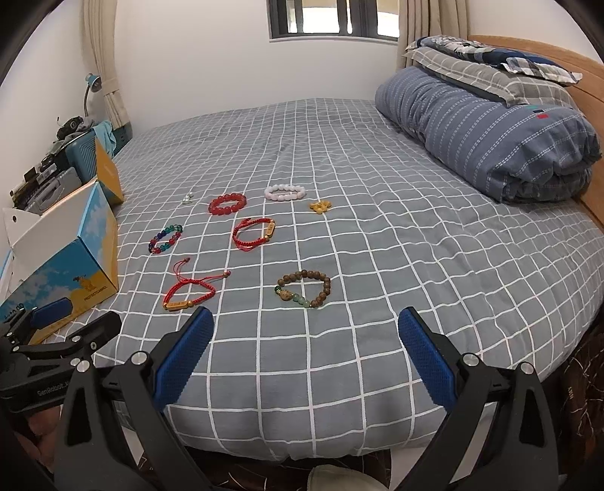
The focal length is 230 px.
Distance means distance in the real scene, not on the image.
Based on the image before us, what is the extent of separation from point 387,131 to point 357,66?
0.528 m

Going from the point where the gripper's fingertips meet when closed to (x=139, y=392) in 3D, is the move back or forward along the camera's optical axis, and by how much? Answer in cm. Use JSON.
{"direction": "back", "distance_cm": 8.4}

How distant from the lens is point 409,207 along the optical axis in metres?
0.376

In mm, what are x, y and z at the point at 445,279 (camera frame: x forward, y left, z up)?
(262, -177, -43)

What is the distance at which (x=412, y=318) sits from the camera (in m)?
0.098

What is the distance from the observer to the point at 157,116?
1030 millimetres

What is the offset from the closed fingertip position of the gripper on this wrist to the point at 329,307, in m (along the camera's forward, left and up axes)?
(0.121, -0.022, -0.031)

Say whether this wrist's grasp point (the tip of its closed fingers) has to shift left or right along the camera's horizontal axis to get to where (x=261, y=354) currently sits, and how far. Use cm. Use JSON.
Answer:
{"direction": "left", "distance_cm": 4.7}

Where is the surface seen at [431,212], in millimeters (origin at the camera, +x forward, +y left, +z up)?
(360, -212, 59)

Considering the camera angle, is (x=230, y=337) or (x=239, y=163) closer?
(x=230, y=337)

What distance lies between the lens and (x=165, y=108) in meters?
1.010

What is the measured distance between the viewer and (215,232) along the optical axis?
1.158 feet

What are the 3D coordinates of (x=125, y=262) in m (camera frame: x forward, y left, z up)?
(0.314, 0.320, -0.028)

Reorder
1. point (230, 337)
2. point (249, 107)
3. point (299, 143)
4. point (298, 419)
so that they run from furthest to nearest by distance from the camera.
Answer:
point (249, 107), point (299, 143), point (230, 337), point (298, 419)

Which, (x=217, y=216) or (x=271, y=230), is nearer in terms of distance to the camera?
(x=271, y=230)

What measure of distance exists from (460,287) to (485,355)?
9.7cm

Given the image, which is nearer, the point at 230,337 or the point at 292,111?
the point at 230,337

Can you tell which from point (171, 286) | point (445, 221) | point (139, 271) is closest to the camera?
point (171, 286)

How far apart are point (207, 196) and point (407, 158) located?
0.534m

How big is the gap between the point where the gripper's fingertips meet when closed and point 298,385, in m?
0.106

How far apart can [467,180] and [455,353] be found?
52.3cm

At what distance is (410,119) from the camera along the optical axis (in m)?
0.671

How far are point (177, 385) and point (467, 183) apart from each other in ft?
1.948

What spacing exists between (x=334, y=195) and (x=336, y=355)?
0.296m

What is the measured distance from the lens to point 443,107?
46.2cm

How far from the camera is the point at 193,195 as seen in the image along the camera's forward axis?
0.472 meters

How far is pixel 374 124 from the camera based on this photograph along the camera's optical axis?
2.824ft
